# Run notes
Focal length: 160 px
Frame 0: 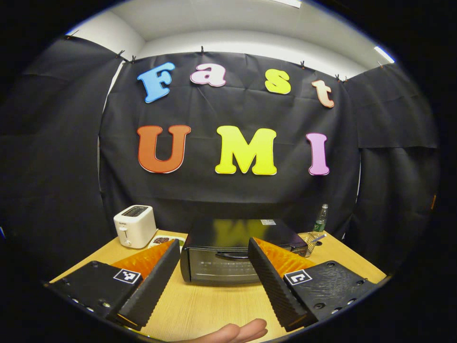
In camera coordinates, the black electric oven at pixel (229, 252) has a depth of 30 cm.
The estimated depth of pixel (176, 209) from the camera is 77 cm.
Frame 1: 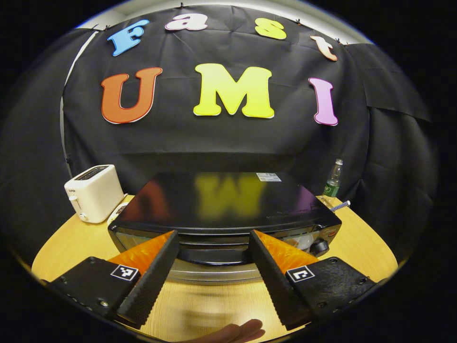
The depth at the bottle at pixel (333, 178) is 46 cm.
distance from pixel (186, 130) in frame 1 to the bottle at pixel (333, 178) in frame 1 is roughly 60 cm
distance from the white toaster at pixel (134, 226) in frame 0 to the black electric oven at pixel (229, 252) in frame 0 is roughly 39 cm
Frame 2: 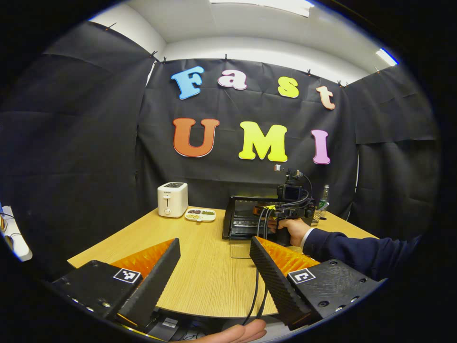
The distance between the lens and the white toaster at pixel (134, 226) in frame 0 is 46 cm.
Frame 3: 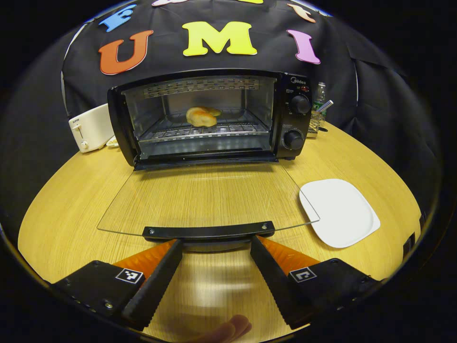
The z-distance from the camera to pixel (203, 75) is 18 cm.
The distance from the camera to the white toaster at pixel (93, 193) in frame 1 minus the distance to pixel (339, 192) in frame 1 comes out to -43 cm.
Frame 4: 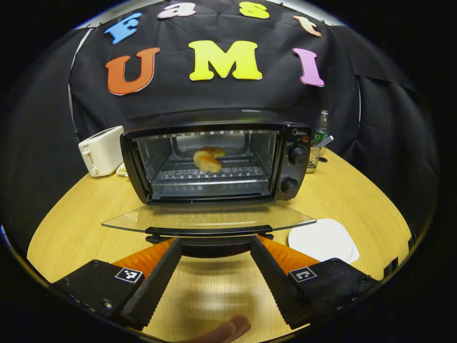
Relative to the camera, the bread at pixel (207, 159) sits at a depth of 32 cm.
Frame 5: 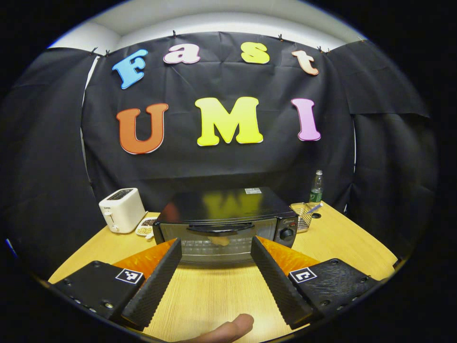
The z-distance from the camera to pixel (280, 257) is 10 cm.
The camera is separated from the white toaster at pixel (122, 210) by 46 cm.
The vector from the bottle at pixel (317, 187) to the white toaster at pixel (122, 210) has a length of 81 cm.
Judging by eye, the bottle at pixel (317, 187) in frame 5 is 58 cm from the camera.
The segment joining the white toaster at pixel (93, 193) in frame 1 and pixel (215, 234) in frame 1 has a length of 42 cm.
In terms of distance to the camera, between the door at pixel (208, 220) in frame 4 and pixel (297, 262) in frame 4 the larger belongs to the door at pixel (208, 220) in frame 4.
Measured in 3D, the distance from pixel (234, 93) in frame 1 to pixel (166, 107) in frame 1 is 28 cm.
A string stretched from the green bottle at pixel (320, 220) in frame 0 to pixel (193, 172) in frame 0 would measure 70 cm.
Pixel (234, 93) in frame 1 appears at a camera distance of 55 cm.
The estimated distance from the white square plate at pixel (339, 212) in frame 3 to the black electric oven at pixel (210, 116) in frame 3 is 28 cm.
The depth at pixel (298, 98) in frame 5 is 74 cm.
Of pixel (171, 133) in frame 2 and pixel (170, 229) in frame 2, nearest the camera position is pixel (170, 229) in frame 2.
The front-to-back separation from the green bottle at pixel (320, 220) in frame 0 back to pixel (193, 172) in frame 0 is 19 cm.
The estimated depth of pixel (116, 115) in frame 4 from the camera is 58 cm.
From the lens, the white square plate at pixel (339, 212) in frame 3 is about 17 cm away.
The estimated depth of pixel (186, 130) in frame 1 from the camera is 57 cm.
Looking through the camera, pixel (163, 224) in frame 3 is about 17 cm away.
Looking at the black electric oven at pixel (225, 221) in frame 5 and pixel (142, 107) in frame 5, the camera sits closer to the black electric oven at pixel (225, 221) in frame 5.
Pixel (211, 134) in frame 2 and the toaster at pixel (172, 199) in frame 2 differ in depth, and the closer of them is the toaster at pixel (172, 199) in frame 2.
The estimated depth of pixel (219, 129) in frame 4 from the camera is 23 cm.
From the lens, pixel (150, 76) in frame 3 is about 49 cm away.
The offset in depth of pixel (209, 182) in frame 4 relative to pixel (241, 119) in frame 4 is 8 cm.
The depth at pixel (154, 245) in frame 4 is 11 cm.
